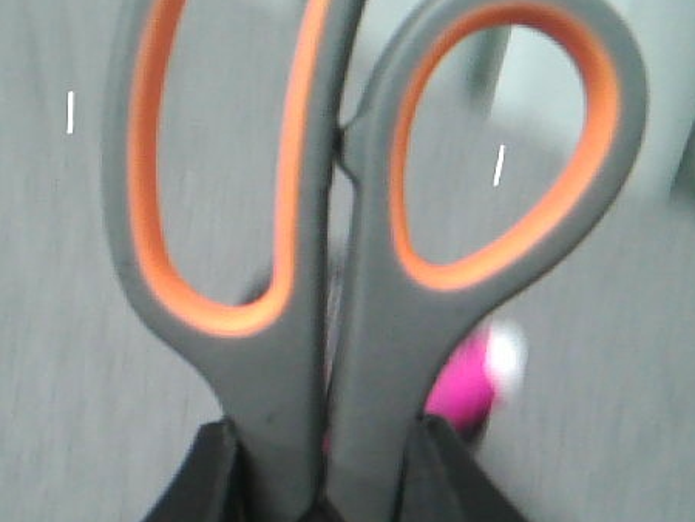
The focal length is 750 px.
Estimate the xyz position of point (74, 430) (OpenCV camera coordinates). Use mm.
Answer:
(-115, 71, 316)

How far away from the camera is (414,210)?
457mm

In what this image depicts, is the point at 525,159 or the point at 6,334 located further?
the point at 525,159

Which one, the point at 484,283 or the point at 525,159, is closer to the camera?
the point at 484,283

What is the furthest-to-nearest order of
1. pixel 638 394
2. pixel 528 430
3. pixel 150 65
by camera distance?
1. pixel 638 394
2. pixel 528 430
3. pixel 150 65

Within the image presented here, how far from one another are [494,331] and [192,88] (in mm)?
265

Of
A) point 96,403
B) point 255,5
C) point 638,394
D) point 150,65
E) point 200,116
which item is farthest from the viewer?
point 255,5

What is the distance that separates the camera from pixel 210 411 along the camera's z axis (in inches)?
13.12

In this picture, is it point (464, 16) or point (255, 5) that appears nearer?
point (464, 16)

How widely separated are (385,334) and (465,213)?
34.7 cm

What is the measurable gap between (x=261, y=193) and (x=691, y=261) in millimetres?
258

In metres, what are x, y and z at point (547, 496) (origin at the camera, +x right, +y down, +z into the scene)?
(0.086, 0.102, 0.330)

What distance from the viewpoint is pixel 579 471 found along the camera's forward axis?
34.1 centimetres

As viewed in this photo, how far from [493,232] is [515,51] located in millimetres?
142

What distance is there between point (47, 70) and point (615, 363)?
1.304 ft

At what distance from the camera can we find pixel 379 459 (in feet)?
0.40

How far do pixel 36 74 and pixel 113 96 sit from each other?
0.43 m

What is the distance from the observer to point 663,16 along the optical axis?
0.45 m

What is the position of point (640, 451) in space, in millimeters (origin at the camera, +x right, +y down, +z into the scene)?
(135, 88, 354)

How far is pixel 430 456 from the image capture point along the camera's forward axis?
98mm

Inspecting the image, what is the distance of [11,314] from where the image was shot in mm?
355

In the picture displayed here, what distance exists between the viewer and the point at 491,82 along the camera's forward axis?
549 millimetres

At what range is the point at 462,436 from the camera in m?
0.24
